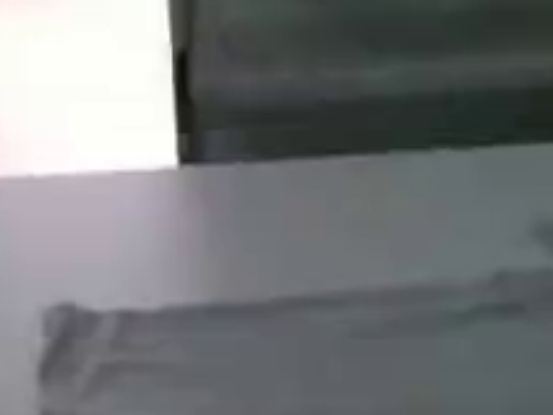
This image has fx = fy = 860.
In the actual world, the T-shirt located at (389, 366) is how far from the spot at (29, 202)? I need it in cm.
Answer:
37.3 centimeters
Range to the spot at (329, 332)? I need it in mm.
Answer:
526 millimeters
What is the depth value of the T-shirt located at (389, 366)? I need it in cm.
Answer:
49.4 centimeters
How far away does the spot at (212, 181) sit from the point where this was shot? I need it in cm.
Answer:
76.8 centimeters
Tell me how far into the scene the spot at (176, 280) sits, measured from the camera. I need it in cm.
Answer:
59.1 centimeters
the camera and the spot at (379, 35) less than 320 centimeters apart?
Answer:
Yep
